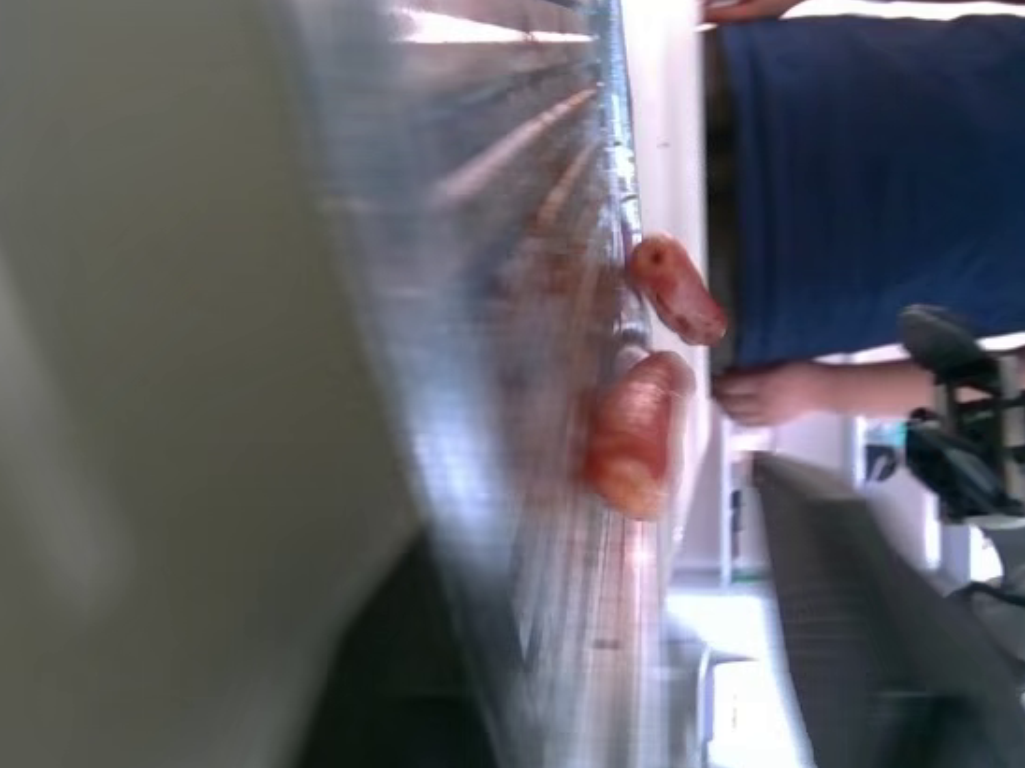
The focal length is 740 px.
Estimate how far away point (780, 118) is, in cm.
76.8
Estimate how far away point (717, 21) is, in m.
0.821
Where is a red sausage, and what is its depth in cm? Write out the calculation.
Position in the image: (664, 273)
Edge pixels: (657, 309), (698, 276)
Span in pixels = sqrt((698 - 657)**2 + (309 - 276)**2) = 53 px
True span ~ 1.7 cm
Distance from the camera = focal length * true span / span in pixels = 740 * 1.7 / 53 = 23.7 cm
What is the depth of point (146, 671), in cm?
6.5
